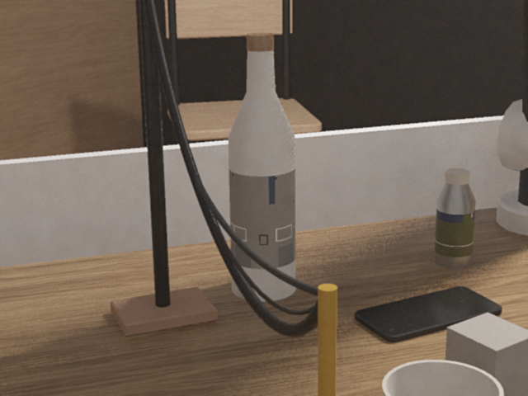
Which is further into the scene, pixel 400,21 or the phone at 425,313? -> pixel 400,21
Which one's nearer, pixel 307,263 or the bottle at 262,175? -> the bottle at 262,175
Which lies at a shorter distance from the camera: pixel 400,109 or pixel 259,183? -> pixel 259,183
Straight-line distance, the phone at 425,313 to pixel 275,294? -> 0.174 m
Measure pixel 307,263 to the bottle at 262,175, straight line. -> 0.199 m
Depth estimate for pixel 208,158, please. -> 1.327 m
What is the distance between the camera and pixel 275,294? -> 1.069 m
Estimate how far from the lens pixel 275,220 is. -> 1.042 m
